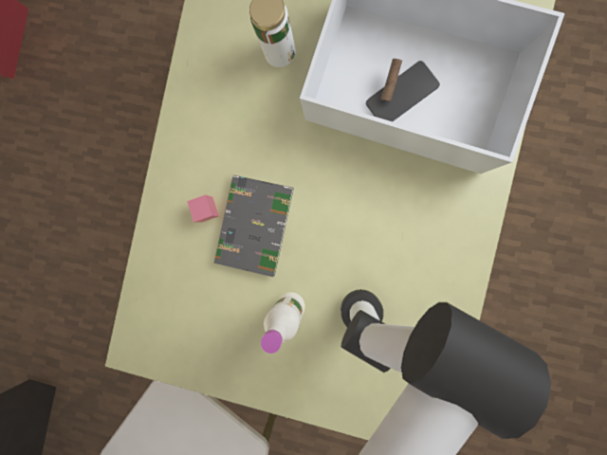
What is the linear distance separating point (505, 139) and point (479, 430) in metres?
1.38

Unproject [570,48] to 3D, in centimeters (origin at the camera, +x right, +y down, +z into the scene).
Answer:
(112.8, -75.6, 140.1)

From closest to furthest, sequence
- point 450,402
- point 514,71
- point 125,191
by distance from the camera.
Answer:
point 450,402 → point 514,71 → point 125,191

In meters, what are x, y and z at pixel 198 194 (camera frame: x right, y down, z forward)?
(-0.231, -0.072, 0.732)

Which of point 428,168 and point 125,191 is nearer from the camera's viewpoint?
point 428,168

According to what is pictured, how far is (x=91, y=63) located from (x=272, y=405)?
174.9 cm

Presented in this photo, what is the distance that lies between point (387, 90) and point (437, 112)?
117mm

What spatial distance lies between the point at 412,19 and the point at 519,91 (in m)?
0.26

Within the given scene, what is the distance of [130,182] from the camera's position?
1.58 meters

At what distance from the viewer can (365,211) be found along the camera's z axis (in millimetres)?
699

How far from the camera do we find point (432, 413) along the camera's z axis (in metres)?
0.23

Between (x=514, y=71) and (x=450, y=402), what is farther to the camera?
(x=514, y=71)

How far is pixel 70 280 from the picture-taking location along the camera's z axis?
1.60 m

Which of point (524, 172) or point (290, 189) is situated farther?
point (524, 172)

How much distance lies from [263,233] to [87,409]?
1.56m

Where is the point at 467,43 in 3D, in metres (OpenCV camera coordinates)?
(0.335, -0.377, 0.678)

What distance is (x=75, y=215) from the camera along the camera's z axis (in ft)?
5.25

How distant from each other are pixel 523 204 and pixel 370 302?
1.13m

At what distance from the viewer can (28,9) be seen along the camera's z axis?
1.63 m

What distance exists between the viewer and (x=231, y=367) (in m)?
0.72

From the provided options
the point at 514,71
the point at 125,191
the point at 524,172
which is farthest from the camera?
the point at 125,191

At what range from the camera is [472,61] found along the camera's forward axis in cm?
67.7

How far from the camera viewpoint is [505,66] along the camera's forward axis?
26.43 inches
